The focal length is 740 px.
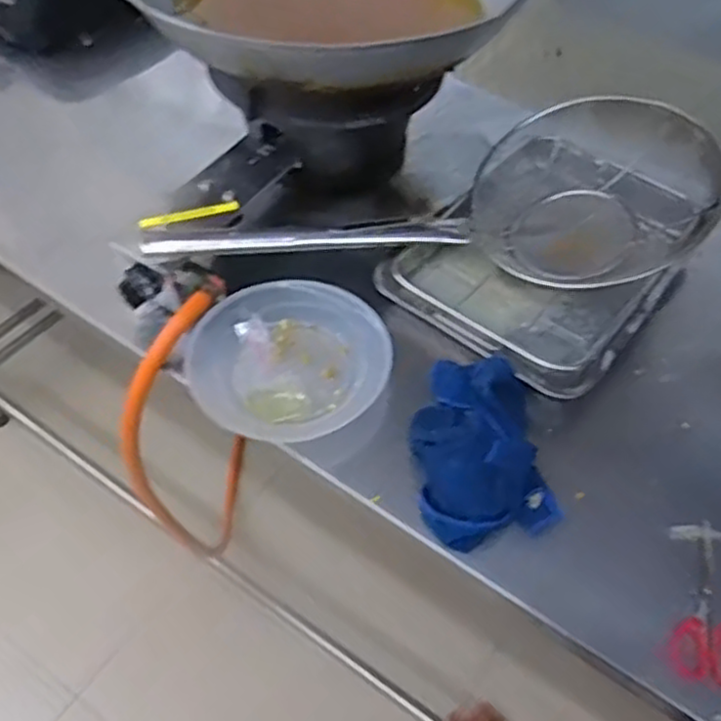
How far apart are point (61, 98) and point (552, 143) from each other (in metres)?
0.89

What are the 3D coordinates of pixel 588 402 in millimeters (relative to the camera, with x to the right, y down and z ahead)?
(260, 48, 819)

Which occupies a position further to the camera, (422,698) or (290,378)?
(422,698)

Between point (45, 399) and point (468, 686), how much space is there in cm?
121.5

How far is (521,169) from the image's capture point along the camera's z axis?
1.06 m

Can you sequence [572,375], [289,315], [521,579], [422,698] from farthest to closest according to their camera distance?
[422,698] → [289,315] → [572,375] → [521,579]

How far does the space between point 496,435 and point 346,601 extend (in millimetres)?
1027

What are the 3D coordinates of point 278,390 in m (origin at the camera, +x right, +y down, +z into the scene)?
(-0.085, 0.031, 0.806)

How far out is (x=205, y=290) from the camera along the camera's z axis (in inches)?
33.43

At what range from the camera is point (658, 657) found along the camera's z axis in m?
0.65

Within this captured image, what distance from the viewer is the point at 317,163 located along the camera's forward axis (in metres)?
1.00

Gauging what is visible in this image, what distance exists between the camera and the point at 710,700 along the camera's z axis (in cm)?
62.5

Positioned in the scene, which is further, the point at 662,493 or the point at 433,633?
the point at 433,633

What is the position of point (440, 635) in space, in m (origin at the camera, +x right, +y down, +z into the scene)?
(0.167, 0.562, 1.519)

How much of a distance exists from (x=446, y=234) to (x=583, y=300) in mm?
188

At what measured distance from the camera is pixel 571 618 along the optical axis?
672mm

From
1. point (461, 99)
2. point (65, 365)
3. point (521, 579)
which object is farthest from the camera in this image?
point (65, 365)

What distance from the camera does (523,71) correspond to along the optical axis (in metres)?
1.41

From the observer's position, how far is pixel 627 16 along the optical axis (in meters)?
1.16

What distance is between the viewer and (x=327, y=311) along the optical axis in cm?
85.6

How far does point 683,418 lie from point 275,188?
0.62m

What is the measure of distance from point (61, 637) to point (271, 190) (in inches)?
51.33

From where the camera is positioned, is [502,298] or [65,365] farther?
[65,365]
